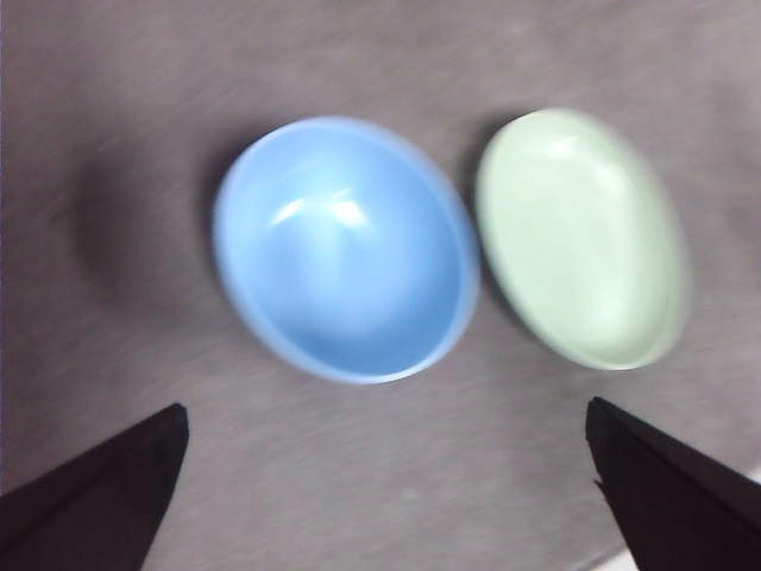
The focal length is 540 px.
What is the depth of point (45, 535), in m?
0.079
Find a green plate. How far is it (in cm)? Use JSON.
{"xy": [583, 234], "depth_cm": 42.4}
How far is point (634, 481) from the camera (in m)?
0.101
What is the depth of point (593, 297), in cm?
41.3
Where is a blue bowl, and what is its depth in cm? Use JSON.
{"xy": [347, 250], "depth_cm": 31.9}
